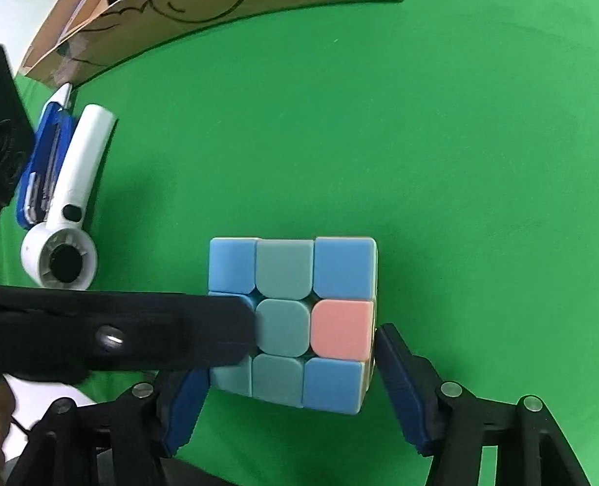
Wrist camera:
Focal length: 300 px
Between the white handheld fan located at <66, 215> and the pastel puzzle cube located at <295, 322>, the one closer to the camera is the pastel puzzle cube.
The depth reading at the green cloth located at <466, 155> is 13.4 centimetres.
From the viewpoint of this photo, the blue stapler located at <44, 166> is 20.3 centimetres away.
